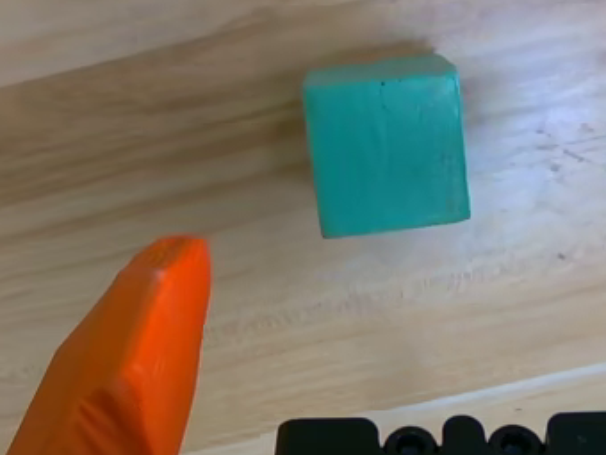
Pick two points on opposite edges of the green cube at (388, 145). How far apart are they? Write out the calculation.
Physical size ~ 4.0 cm
Opposite edges: (310, 154), (464, 137)
Size in the image = sqrt((464 - 310)**2 + (154 - 137)**2) = 155 px
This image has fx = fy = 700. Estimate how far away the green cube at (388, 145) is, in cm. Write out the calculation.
Depth = focal length * physical size / size in the image = 700 * 4.0 / 155 = 18.1 cm
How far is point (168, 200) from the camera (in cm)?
22.5
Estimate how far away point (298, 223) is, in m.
0.229
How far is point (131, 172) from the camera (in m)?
0.222
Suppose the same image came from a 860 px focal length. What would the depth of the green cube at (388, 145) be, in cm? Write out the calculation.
Depth = focal length * physical size / size in the image = 860 * 4.0 / 155 = 22.2 cm
